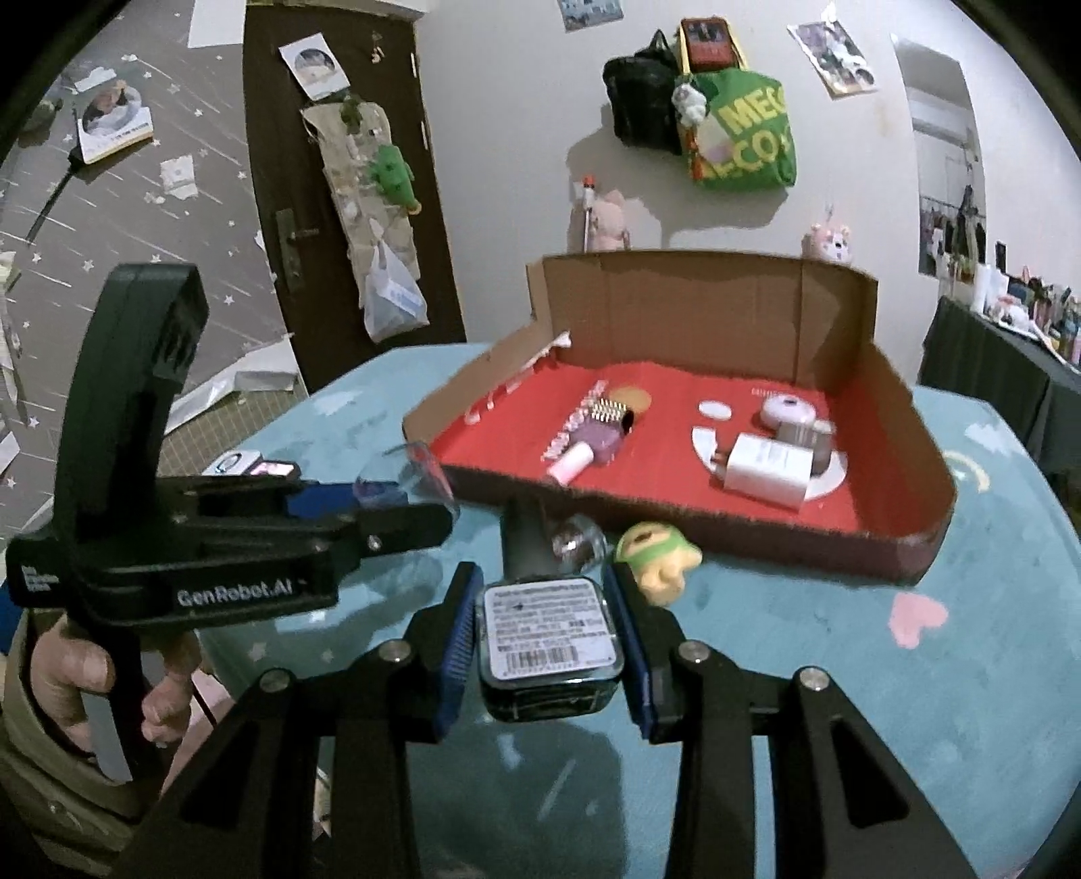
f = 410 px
What width must the gripper clear to close on the barcode label at pixel (546, 627) in cm? A rough figure will do. Number only.
3
Looking at this photo, what's the depth of the barcode label at pixel (546, 627) in cm? A rough figure will do. Number only.
9
